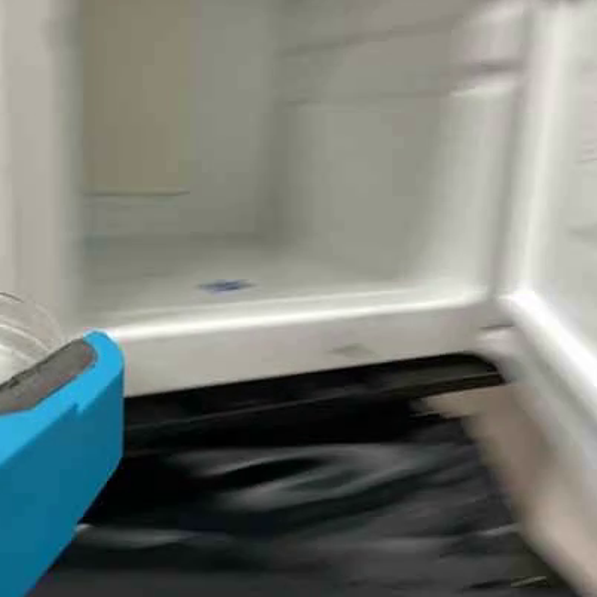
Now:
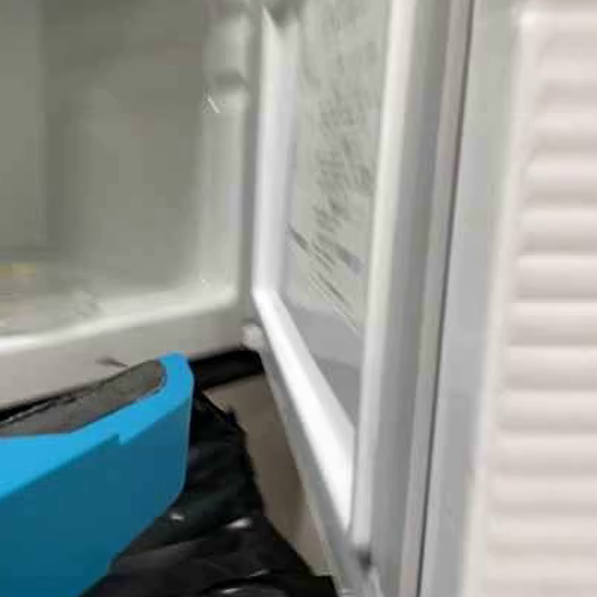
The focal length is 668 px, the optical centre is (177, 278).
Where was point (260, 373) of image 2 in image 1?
[498, 381]
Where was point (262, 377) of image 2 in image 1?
[500, 386]
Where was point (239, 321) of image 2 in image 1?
[479, 325]
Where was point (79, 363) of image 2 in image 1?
[317, 348]
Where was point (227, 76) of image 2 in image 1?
[486, 63]
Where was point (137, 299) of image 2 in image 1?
[367, 291]
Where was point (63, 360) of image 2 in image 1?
[302, 343]
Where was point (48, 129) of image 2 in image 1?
[274, 121]
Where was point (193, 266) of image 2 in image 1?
[428, 262]
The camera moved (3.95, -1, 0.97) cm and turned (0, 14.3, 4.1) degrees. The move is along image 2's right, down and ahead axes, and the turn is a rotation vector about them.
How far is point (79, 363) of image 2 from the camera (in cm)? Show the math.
Same point in image 1: (317, 348)
Lens distortion: small
With the camera's turn undone = (317, 348) rotated by (0, -14.3, -4.1) degrees = (153, 342)
Shift in x = 153 - 79 = 74 px
Pixels from centre = 153 - 177 = -24 px
Depth = (focal length * move right - pixels from centre * move ahead) / shift = (668 * 3.95 - (-24) * 0.97) / 74 = (2638.6 - (-23.28)) / 74 = 2661.88 / 74 = 36.0 cm
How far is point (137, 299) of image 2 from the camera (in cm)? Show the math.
Same point in image 1: (367, 291)
Lens distortion: small
With the camera's turn undone = (367, 291) rotated by (0, -14.3, -4.1) degrees = (196, 283)
Shift in x = 196 - 137 = 59 px
Pixels from centre = 196 - 177 = 19 px
Depth = (focal length * move right - pixels from centre * move ahead) / shift = (668 * 3.95 - 19 * 0.97) / 59 = (2638.6 - 18.43) / 59 = 2620.17 / 59 = 44.4 cm
